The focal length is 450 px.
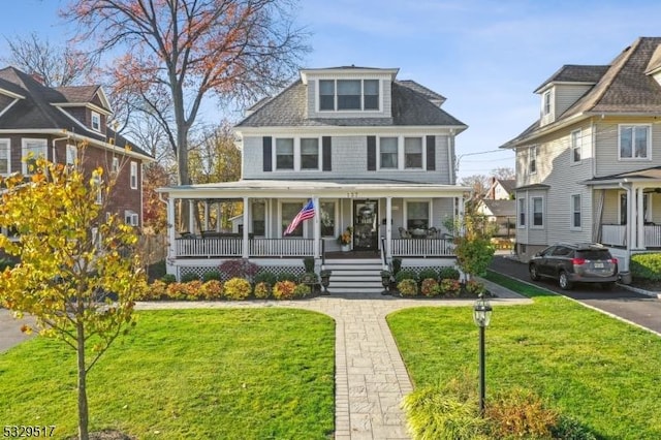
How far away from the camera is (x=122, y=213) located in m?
27.2

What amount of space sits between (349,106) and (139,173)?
1707 centimetres

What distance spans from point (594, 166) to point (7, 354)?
67.5 ft

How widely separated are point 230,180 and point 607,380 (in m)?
33.1

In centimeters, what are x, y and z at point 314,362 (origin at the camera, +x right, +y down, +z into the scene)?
(-29, 253, 804)

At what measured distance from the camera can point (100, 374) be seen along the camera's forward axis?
7.39 metres

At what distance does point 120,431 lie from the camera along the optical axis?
18.1ft

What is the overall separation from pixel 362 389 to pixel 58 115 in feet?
75.8

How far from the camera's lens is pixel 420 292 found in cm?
1489

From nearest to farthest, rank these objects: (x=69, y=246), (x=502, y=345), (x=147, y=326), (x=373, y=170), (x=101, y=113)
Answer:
(x=69, y=246) → (x=502, y=345) → (x=147, y=326) → (x=373, y=170) → (x=101, y=113)

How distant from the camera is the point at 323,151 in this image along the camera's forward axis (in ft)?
63.8

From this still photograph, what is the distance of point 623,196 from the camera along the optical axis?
1919 centimetres

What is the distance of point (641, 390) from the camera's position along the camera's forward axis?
6652 millimetres

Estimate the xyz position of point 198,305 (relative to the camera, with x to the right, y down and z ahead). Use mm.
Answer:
(-4025, 2604, 13773)

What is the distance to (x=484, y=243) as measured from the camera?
1440 centimetres

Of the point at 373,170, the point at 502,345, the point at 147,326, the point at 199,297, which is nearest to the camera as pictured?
the point at 502,345

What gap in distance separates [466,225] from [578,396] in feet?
28.0

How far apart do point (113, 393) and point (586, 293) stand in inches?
557

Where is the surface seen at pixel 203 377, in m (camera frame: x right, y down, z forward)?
(-2.05, 2.55, 7.29)

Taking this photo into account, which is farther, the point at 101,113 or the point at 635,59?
the point at 101,113

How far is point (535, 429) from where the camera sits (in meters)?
4.89

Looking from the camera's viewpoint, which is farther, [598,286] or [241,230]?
[241,230]

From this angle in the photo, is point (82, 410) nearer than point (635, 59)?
Yes
